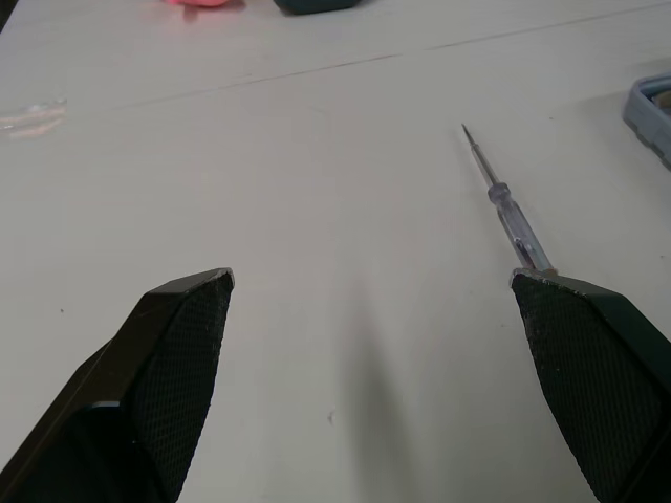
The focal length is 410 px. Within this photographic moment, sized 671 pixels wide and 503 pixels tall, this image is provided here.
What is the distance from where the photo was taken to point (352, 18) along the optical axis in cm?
38.2

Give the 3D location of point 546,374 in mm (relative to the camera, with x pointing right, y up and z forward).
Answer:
(43, -25, 85)

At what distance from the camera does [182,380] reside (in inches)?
2.80

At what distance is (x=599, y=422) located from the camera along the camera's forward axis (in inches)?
2.71

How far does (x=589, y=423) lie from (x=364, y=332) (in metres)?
0.128

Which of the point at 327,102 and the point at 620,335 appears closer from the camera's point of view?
the point at 620,335

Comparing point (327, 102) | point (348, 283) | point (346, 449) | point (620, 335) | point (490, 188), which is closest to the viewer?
point (620, 335)

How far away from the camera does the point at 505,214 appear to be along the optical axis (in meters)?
0.227

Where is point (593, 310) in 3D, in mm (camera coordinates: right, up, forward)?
(44, -10, 71)

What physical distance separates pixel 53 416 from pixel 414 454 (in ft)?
0.455

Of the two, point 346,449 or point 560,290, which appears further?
point 346,449

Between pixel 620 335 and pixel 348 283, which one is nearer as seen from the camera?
pixel 620 335

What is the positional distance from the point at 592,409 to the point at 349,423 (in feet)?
0.382

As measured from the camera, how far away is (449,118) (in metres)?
0.282

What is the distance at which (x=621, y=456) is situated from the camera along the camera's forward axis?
0.064 metres

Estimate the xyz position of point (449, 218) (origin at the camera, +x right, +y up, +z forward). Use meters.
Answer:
(0.061, 0.019, 0.230)

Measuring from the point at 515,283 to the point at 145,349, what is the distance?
3.25 inches

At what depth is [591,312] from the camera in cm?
7.1

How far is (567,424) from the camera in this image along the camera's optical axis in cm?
7.7

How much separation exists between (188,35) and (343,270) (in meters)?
0.317

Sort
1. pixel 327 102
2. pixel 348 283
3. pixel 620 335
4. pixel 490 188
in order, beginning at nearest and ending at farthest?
pixel 620 335
pixel 348 283
pixel 490 188
pixel 327 102

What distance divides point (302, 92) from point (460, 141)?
5.10 inches

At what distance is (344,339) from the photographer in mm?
193
